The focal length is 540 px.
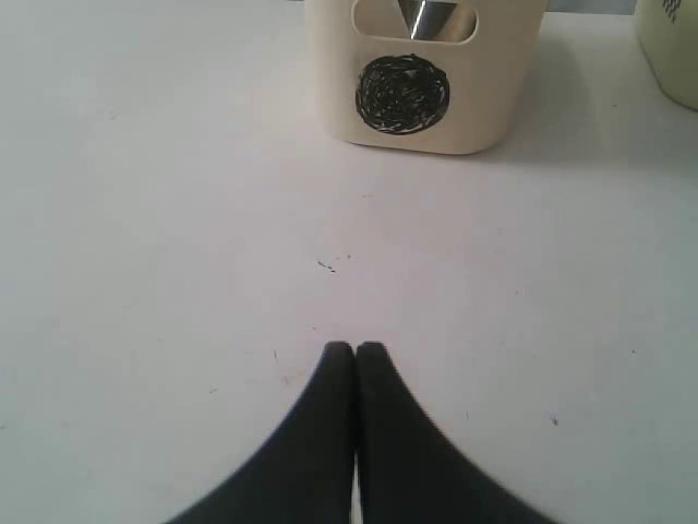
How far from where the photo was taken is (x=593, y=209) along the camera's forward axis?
38.0 centimetres

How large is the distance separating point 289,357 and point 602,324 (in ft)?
0.572

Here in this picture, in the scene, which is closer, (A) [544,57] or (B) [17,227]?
(B) [17,227]

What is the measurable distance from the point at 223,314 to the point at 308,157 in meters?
0.165

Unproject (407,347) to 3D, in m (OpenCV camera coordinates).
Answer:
(0.032, 0.059, 0.287)

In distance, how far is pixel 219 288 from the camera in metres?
0.317

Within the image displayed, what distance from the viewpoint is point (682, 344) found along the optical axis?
11.52 inches

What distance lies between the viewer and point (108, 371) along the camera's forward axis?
27.4cm

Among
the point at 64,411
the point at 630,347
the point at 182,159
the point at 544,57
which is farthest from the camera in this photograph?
the point at 544,57

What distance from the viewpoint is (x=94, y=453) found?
0.794 feet

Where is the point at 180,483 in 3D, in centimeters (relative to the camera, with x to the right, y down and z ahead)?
(-7.2, 10.5, 23.3)

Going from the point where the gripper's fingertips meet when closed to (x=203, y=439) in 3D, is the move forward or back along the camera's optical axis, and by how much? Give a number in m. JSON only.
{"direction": "forward", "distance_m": 0.128}

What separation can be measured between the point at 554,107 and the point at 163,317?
38.0 cm

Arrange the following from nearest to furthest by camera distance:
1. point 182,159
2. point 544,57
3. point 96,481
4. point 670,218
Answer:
point 96,481 → point 670,218 → point 182,159 → point 544,57

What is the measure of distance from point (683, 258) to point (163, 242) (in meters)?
0.332

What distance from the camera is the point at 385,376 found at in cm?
9.9

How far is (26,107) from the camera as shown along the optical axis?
1.555 feet

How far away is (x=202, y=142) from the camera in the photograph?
0.437 m

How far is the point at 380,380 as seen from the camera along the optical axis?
0.097 metres

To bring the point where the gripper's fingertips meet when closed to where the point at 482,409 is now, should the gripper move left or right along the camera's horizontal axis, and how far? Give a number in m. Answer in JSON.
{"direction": "right", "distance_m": 0.064}

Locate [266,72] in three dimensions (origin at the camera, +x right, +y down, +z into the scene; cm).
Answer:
(-7.9, -16.3, 53.1)

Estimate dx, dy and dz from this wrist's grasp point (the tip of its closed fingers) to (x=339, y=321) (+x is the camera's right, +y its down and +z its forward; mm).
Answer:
(-6, 15, 180)

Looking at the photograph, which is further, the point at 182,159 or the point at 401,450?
the point at 182,159

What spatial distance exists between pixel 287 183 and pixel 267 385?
0.172m

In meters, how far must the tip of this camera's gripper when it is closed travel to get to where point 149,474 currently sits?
0.161

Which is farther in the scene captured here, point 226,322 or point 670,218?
point 670,218
